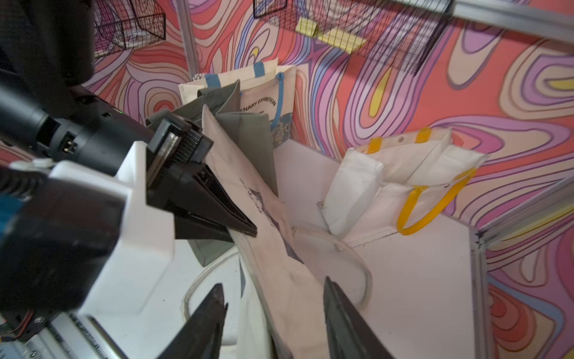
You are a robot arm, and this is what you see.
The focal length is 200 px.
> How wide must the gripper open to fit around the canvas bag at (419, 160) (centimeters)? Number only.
23.8
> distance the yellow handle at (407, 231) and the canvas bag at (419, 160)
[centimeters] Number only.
19.8
